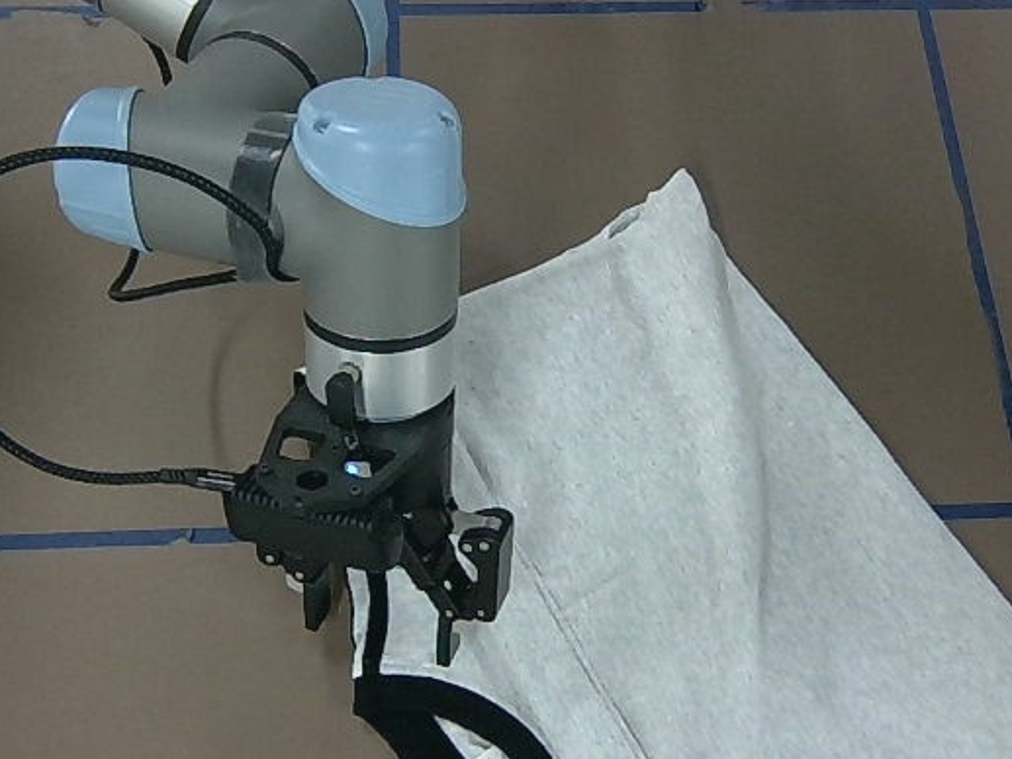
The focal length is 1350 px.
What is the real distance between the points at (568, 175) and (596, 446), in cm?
20.7
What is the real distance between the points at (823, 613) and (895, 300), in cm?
23.0
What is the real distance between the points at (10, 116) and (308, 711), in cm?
46.6
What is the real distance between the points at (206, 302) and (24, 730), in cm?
28.7
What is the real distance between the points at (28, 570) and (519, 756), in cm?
31.4
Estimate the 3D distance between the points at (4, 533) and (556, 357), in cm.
35.9
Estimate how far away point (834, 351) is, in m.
0.893
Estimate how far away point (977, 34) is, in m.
1.015
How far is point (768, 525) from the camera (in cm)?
83.6
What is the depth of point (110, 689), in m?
0.786
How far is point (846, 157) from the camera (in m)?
0.965
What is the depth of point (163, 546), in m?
0.820
